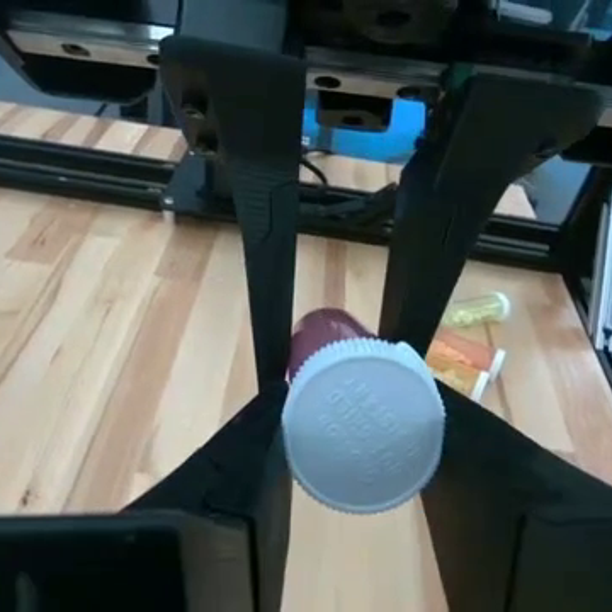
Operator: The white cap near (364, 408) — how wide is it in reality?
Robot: 2.5 cm
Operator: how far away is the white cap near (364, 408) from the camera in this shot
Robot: 8.4 cm
